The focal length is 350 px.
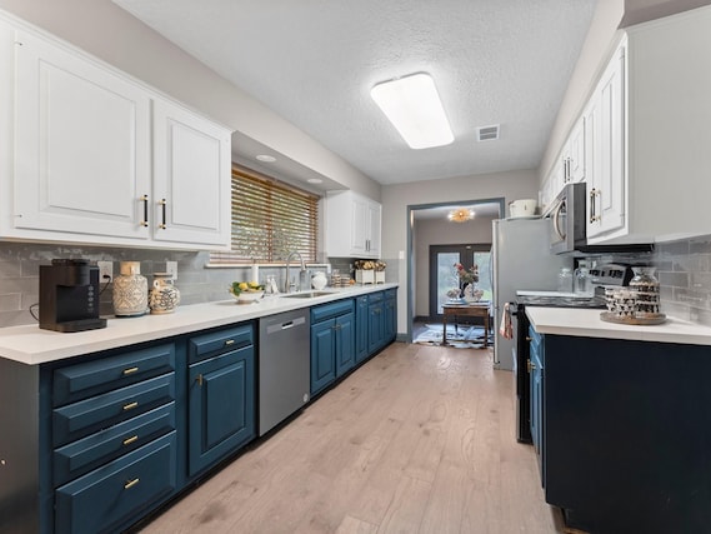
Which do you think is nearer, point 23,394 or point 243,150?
point 23,394

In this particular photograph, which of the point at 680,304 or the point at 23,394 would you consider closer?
the point at 23,394

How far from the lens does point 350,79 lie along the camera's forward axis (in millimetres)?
2422

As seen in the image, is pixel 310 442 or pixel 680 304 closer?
pixel 680 304

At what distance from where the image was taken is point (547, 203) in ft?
12.2

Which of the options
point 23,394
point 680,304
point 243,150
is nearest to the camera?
point 23,394

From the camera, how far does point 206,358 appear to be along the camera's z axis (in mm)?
1774

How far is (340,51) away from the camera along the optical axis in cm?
211

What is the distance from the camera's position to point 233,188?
3.01 metres

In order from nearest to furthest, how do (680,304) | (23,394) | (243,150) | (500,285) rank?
(23,394) → (680,304) → (243,150) → (500,285)

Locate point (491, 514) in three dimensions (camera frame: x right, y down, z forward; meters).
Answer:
(0.63, 1.14, 1.61)

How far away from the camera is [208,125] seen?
2.19 meters

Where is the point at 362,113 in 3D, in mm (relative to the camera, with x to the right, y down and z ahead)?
(62, -1307, 2960)

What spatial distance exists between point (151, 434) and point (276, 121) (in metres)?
2.42

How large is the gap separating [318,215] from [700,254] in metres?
3.56

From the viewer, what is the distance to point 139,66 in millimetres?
1841

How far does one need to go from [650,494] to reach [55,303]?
8.28 feet

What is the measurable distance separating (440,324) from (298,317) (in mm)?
4968

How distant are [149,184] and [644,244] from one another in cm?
270

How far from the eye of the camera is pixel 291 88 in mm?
2532

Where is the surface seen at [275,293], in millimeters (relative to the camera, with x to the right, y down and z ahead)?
(-776, 254, 3357)

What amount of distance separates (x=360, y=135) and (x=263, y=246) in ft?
4.80

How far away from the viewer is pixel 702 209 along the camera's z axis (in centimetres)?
136
